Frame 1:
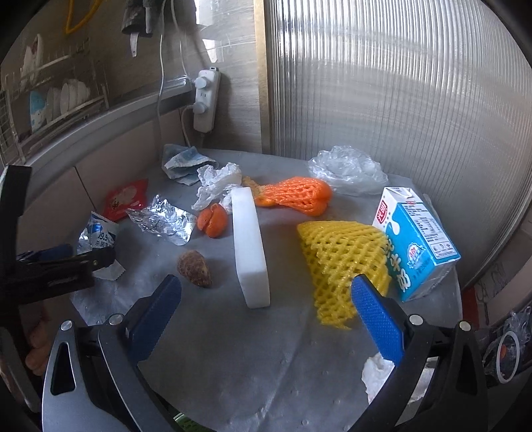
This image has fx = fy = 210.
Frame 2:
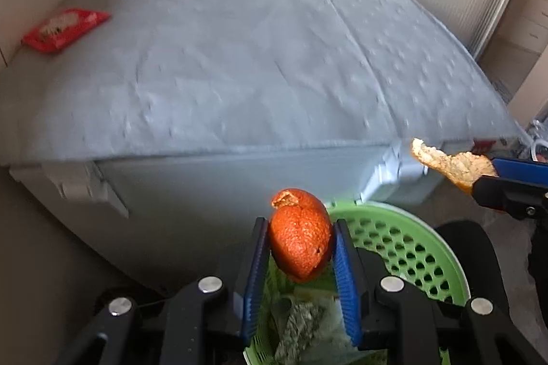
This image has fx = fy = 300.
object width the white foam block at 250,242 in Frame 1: 20 millimetres.
